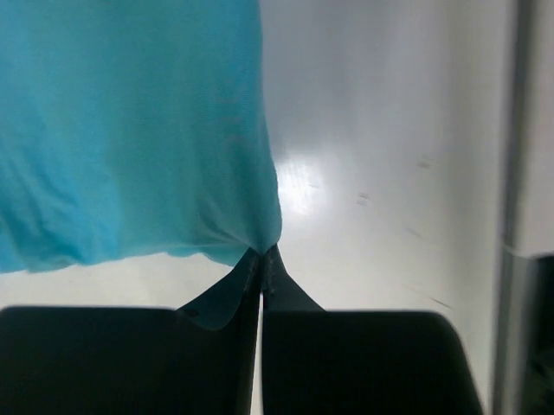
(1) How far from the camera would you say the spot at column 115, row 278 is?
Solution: around 0.253 metres
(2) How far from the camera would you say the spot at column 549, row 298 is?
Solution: around 0.238 metres
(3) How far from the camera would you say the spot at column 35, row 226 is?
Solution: around 0.228 metres
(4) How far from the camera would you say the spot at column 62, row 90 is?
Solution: around 0.184 metres
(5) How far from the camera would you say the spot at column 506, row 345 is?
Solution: around 0.270 metres
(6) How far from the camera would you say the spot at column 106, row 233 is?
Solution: around 0.226 metres
